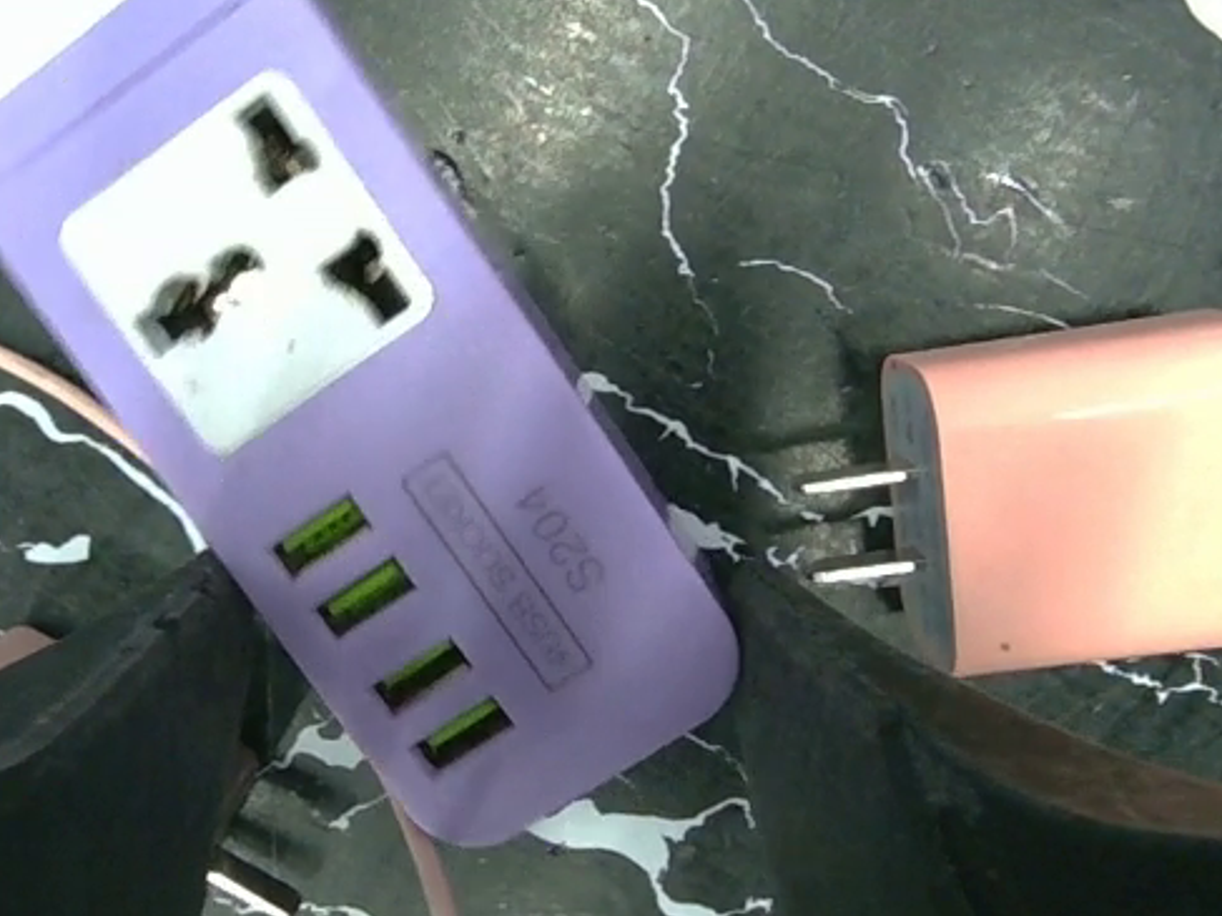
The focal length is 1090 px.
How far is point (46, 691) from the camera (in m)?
0.093
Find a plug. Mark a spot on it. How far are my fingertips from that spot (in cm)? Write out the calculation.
Where the fingertips would meet: at (487, 578), depth ≈ 14.9 cm
Plug: at (1090, 475), depth ≈ 13.1 cm
Ahead = object depth - fingertip depth = 13.1 - 14.9 = -1.8 cm
Right of the fingertips ≈ 7.3 cm
Down from the fingertips ≈ -1.5 cm
Total distance = √(ahead² + right² + down²) = √((-1.8)² + 7.3² + (-1.5)²) = 7.7 cm
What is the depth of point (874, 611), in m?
0.163
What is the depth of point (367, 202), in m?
0.115
